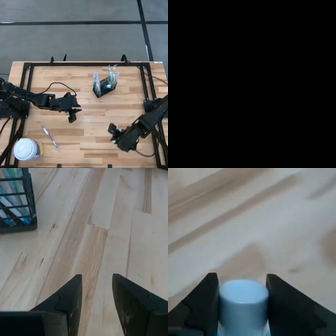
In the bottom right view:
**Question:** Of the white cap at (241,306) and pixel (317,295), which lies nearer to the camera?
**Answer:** The white cap at (241,306) is nearer.

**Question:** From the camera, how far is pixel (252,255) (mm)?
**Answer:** Approximately 243 mm.

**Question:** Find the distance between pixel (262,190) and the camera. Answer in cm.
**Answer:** Its depth is about 25.6 cm.

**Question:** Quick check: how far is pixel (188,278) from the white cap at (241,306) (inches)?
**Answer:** It's about 5.4 in.

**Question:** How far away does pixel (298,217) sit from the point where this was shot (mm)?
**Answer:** Looks like 277 mm.

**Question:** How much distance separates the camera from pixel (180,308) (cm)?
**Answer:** I'd say 6.9 cm.

